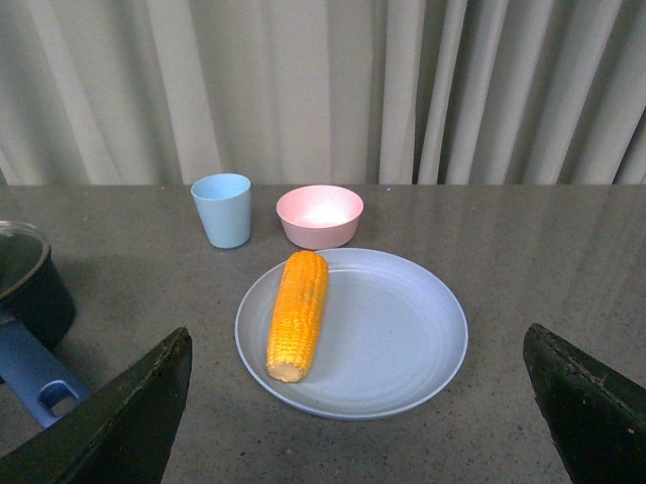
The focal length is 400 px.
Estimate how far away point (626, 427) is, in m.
0.070
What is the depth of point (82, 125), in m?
0.672
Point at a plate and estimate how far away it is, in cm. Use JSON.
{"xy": [404, 343], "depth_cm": 39.7}
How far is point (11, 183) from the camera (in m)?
0.738
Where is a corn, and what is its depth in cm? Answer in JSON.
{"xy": [299, 314], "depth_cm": 37.6}
